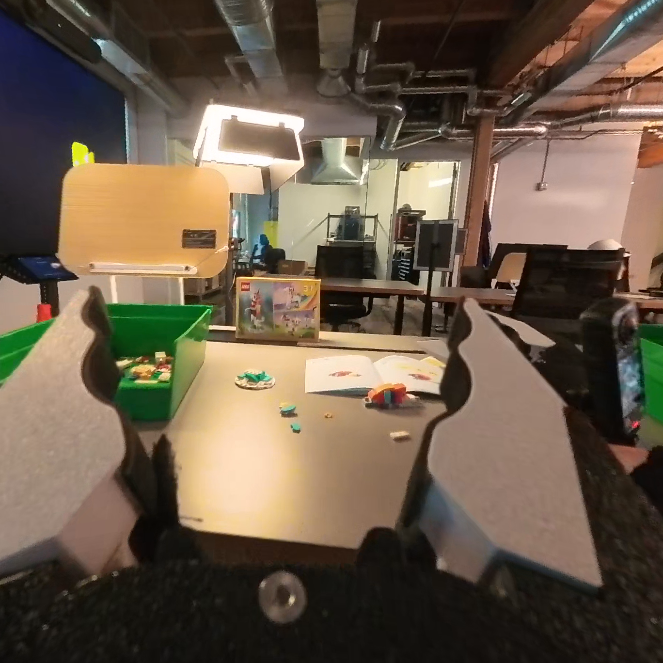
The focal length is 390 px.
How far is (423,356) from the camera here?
83.4 cm

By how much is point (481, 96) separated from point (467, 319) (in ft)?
19.616

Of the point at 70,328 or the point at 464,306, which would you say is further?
the point at 464,306

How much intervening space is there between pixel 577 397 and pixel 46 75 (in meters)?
2.324

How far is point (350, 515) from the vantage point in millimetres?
325

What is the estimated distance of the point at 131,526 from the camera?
0.072m

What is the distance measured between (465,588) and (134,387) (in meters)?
0.441

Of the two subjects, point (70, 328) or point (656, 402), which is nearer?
point (70, 328)

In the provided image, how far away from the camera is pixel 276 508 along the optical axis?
32.2 cm

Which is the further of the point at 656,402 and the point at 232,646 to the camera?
the point at 656,402

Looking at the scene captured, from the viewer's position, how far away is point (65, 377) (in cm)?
8.2

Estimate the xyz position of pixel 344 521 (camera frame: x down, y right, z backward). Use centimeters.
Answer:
(15.2, 0.7, -31.9)

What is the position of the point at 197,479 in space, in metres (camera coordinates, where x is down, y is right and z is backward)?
(0.138, -0.127, -0.350)

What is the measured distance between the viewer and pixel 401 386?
22.14 inches

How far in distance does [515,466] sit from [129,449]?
0.071 metres

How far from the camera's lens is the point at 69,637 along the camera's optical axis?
0.042 metres

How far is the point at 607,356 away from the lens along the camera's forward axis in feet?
1.135
